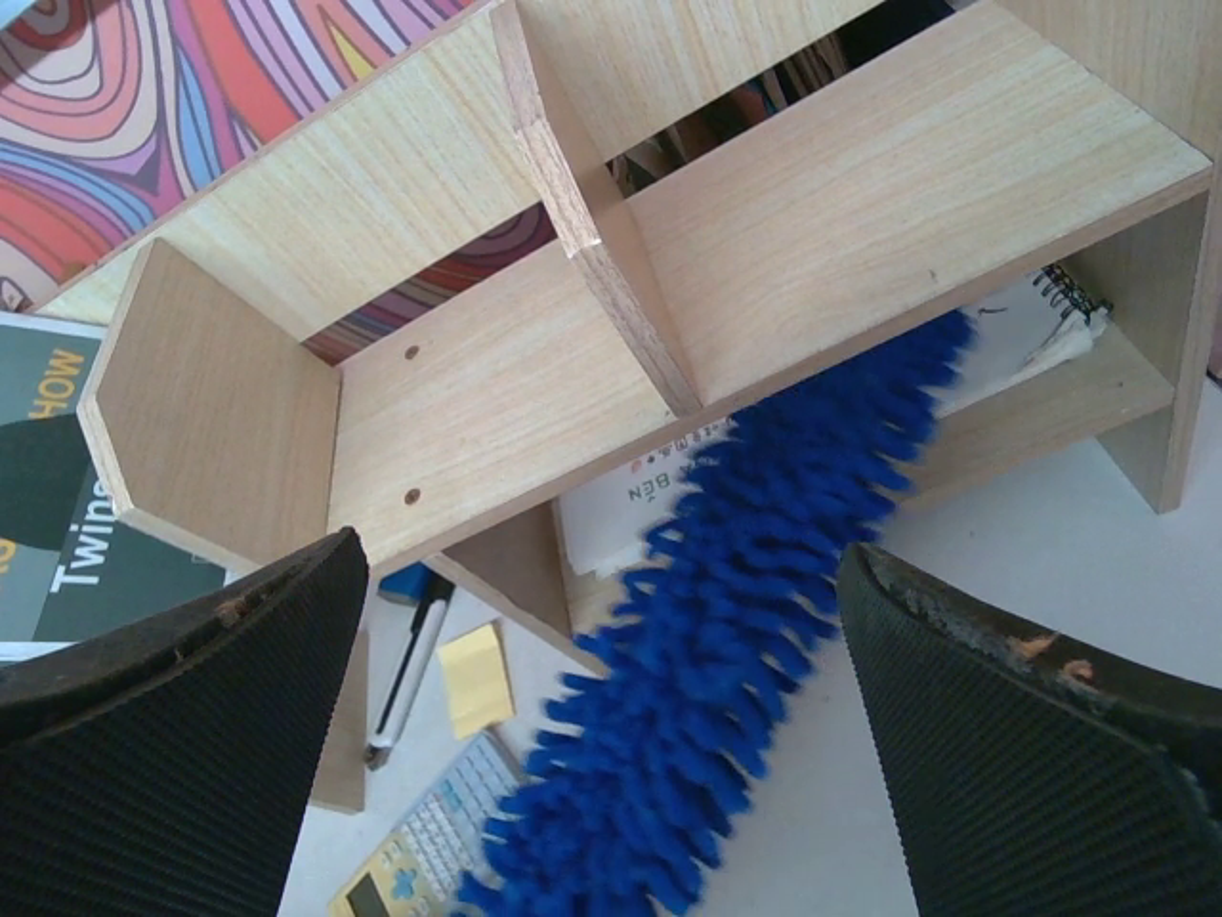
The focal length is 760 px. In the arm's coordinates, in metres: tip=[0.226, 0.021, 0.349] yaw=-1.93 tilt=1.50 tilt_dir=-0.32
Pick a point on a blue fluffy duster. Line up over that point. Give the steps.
Blue fluffy duster: at (617, 822)
Going straight down, the gripper lands at: (761, 702)
Gap right in the image ≈ -0.069 m
Gap up in the image ≈ -0.021 m
Image right, in the arm's axes = (cos(yaw), sin(yaw)) = (cos(-1.93), sin(-1.93)) = (-0.352, -0.936)
Image up, in the arm's axes = (-sin(yaw), cos(yaw)) = (0.936, -0.352)
Move = gap right · image right + gap up · image up = -0.069 · (-0.352, -0.936) + (-0.021) · (0.936, -0.352) = (0.005, 0.072) m
Target = tip + move = (0.226, 0.021) + (0.005, 0.072) = (0.231, 0.093) m
Length of the move = √(0.005² + 0.072²) = 0.072 m
Lined up before the move (within 0.02 m)? 0.072 ≥ 0.02, so no
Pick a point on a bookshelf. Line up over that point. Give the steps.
Bookshelf: at (969, 161)
Going straight down, the gripper lands at: (761, 702)
Gap right in the image ≈ 0.106 m
Gap up in the image ≈ 0.189 m
Image right, in the arm's axes = (cos(yaw), sin(yaw)) = (cos(-1.93), sin(-1.93)) = (-0.352, -0.936)
Image up, in the arm's axes = (-sin(yaw), cos(yaw)) = (0.936, -0.352)
Move = gap right · image right + gap up · image up = 0.106 · (-0.352, -0.936) + 0.189 · (0.936, -0.352) = (0.140, -0.166) m
Target = tip + move = (0.226, 0.021) + (0.140, -0.166) = (0.366, -0.145) m
Length of the move = √(0.140² + (-0.166)²) = 0.217 m
Lined up before the move (within 0.02 m)? 0.217 ≥ 0.02, so no
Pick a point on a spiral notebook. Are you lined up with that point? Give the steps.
Spiral notebook: at (1037, 323)
Going straight down, the gripper lands at: (761, 702)
Gap right in the image ≈ 0.126 m
Gap up in the image ≈ 0.191 m
Image right, in the arm's axes = (cos(yaw), sin(yaw)) = (cos(-1.93), sin(-1.93)) = (-0.352, -0.936)
Image up, in the arm's axes = (-sin(yaw), cos(yaw)) = (0.936, -0.352)
Move = gap right · image right + gap up · image up = 0.126 · (-0.352, -0.936) + 0.191 · (0.936, -0.352) = (0.134, -0.185) m
Target = tip + move = (0.226, 0.021) + (0.134, -0.185) = (0.360, -0.164) m
Length of the move = √(0.134² + (-0.185)²) = 0.228 m
Lined up (within 0.02 m)? 0.228 ≥ 0.02, so no
